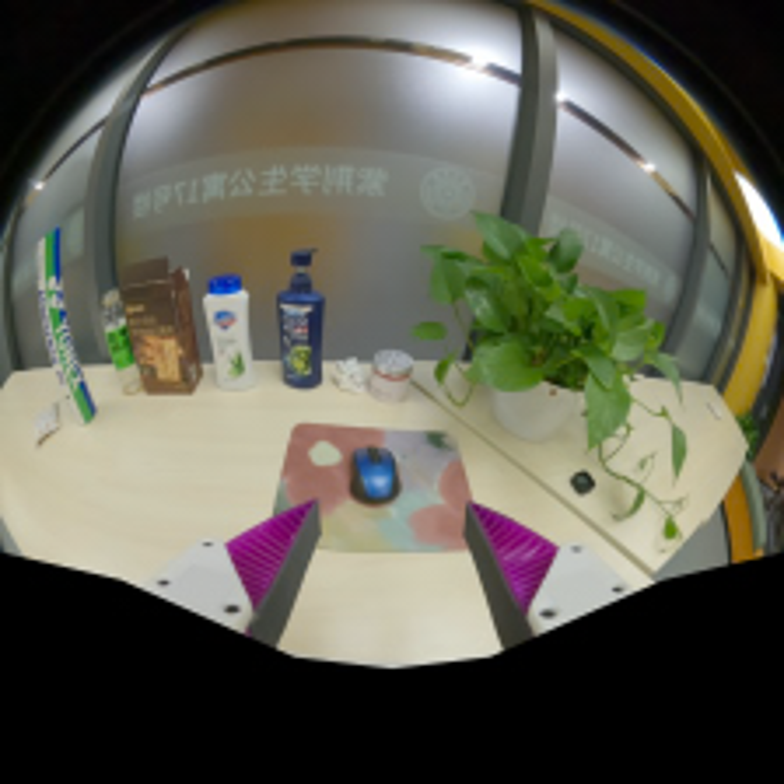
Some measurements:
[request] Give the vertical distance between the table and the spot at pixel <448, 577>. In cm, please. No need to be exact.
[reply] 0 centimeters
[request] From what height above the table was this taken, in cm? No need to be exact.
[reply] 33 centimeters
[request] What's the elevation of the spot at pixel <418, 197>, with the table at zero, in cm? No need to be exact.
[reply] 34 centimeters
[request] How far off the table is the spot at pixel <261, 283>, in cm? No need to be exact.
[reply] 14 centimeters
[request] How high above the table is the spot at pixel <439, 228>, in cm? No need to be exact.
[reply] 28 centimeters
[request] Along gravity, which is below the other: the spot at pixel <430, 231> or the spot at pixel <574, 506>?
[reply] the spot at pixel <574, 506>
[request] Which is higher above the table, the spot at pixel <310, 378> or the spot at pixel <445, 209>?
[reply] the spot at pixel <445, 209>
